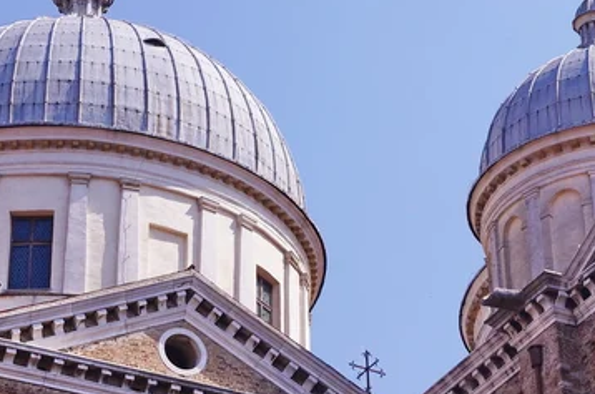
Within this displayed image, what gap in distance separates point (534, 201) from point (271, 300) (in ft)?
17.0

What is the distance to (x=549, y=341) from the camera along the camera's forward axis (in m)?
25.4

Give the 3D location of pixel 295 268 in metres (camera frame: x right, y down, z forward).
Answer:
(-0.05, 1.33, 36.02)

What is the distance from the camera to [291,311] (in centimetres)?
3534

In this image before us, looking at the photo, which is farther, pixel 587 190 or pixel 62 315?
pixel 587 190

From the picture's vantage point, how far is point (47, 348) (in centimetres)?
2709

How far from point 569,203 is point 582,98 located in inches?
86.0

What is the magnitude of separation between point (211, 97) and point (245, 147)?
47.5 inches

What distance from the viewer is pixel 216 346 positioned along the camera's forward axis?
28.9 metres

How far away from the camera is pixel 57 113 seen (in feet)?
113

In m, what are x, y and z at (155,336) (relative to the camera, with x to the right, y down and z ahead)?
(-2.10, 2.06, 28.59)

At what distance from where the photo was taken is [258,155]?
3617cm

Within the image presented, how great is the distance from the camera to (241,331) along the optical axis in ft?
95.0

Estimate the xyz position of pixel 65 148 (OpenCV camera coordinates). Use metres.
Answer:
(-4.08, -0.85, 33.99)

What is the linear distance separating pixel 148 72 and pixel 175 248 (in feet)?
12.7

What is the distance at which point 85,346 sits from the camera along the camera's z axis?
27945 mm

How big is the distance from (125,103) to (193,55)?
302 cm

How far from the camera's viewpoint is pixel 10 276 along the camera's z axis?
108ft

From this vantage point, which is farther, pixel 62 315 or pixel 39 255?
pixel 39 255

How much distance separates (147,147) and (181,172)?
80 centimetres
